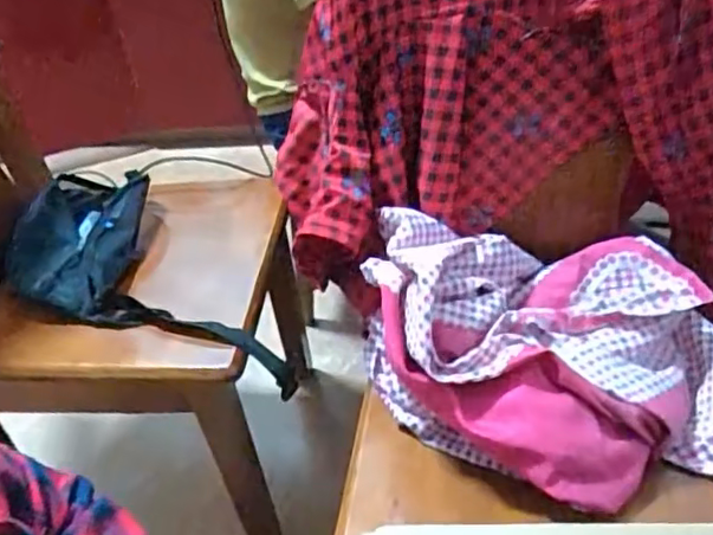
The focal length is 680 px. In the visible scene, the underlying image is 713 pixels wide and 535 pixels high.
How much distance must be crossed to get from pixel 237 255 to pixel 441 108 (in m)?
0.436

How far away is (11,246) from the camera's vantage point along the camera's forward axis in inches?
36.53

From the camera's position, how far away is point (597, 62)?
689 mm

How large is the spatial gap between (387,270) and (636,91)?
31.1 cm

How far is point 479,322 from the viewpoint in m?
0.686

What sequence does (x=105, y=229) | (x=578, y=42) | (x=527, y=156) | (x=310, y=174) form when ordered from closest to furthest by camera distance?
(x=578, y=42), (x=527, y=156), (x=310, y=174), (x=105, y=229)

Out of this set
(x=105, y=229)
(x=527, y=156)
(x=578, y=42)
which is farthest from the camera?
(x=105, y=229)

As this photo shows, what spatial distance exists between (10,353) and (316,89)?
0.509m

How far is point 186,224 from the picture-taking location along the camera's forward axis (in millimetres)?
1098

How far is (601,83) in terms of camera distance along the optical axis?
27.53 inches

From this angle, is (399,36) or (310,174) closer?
(399,36)

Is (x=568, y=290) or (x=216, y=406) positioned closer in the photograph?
(x=568, y=290)

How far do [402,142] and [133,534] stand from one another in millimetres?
503

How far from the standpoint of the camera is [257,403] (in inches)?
55.35

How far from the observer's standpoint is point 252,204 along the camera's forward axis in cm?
112.2

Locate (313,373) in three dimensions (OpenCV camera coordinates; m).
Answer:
(-0.086, 0.213, 1.399)

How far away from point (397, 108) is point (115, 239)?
1.594ft

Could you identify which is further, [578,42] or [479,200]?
[479,200]

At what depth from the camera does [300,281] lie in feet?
4.832

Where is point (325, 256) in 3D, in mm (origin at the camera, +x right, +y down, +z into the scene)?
(-34, -13, 758)

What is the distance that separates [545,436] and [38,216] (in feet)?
2.453

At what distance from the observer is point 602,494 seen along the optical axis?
0.619 m

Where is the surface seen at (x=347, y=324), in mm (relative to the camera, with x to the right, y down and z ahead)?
(-20, 124, 1499)
